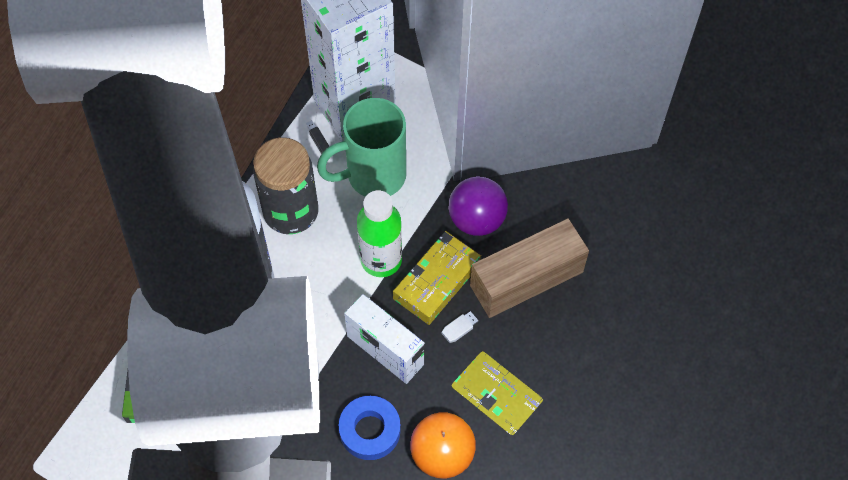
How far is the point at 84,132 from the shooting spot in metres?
2.35

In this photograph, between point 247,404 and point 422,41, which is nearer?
point 247,404

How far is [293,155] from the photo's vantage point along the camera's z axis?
135.5cm

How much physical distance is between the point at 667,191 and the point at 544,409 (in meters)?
0.31

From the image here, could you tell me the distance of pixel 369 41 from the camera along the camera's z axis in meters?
1.35

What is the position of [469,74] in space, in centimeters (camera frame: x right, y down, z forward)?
(4.6, -16.7, 127.8)

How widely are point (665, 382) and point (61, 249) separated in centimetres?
126.7

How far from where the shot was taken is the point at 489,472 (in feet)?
4.35

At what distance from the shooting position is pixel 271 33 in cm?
245.5

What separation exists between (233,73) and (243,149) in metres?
0.17

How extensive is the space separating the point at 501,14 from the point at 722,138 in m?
0.43

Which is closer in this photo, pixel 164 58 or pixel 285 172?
pixel 164 58

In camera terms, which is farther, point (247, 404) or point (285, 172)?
point (285, 172)

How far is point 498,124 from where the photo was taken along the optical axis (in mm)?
1378

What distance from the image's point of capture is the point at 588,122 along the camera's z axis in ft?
4.65

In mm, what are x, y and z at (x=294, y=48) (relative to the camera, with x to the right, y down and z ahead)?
(-249, -369, 2440)

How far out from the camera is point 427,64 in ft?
4.98
